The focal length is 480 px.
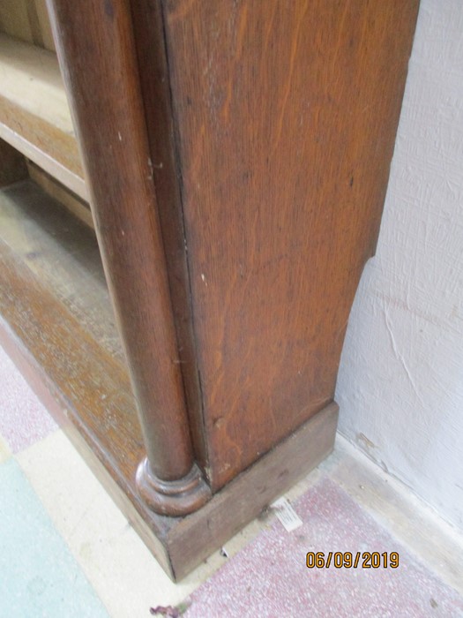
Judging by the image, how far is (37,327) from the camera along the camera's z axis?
91cm

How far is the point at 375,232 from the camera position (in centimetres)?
61

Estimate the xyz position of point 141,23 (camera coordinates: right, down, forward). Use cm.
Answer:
(-6, -19, 32)

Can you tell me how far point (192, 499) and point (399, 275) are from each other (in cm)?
40

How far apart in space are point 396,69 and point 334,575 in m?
0.67

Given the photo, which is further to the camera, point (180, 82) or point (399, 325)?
point (399, 325)

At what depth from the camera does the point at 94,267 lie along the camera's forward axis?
105cm

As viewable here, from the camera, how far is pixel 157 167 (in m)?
0.39

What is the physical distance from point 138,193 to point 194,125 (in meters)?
0.07

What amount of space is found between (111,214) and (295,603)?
607 millimetres

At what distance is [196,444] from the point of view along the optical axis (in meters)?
0.61

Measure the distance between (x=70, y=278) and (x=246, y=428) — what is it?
569mm

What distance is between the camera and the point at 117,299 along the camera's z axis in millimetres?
461

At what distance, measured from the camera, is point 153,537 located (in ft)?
2.20

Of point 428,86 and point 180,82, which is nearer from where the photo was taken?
point 180,82

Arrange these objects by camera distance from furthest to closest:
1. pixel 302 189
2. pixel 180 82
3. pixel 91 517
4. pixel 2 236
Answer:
pixel 2 236 > pixel 91 517 > pixel 302 189 > pixel 180 82

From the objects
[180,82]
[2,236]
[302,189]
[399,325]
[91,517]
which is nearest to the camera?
[180,82]

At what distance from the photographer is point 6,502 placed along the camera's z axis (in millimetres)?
822

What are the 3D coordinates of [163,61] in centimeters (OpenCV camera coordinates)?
(-5, -17, 33)

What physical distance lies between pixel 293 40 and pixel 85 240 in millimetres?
841

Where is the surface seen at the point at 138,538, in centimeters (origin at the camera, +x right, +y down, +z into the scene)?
(-15, 36, 77)

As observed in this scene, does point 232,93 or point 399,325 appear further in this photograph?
point 399,325

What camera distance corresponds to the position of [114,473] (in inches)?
27.5
